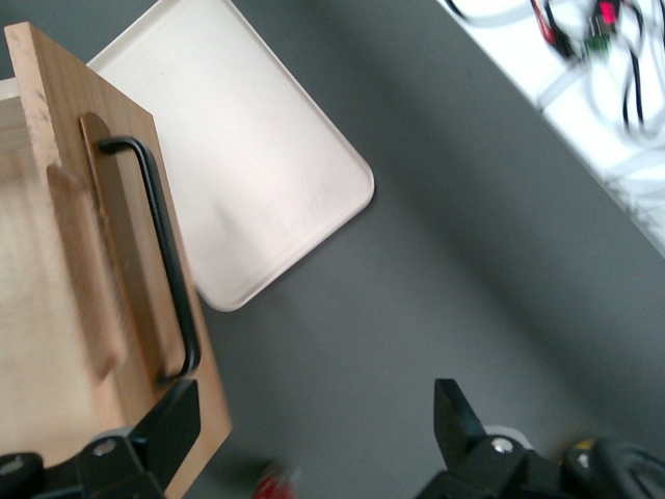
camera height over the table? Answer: 520 millimeters
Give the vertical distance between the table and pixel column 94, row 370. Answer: 358 millimeters
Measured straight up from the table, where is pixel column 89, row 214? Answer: 339 millimeters
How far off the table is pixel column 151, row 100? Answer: 0 millimeters
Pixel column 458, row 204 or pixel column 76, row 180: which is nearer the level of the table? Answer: Pixel column 458, row 204
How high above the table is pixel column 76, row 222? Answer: 345 millimeters
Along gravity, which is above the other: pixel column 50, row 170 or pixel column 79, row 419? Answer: Pixel column 50, row 170
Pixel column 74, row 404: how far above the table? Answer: 251 millimeters
